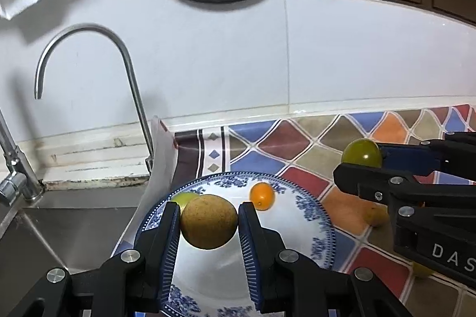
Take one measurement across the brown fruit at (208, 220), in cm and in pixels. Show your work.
Actual size ≈ 2.6 cm
Edge pixels: (208, 194), (208, 249)
Size in pixels = 249 - 194 = 55 px
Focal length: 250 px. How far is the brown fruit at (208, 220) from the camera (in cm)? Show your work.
Distance = focal length × actual size / size in pixels = 250 × 2.6 / 55 = 11.8 cm
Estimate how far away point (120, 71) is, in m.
0.39
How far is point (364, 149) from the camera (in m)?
0.13
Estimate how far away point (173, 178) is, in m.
0.37
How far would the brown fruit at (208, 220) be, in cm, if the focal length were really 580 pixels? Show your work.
Distance = focal length × actual size / size in pixels = 580 × 2.6 / 55 = 27.4 cm
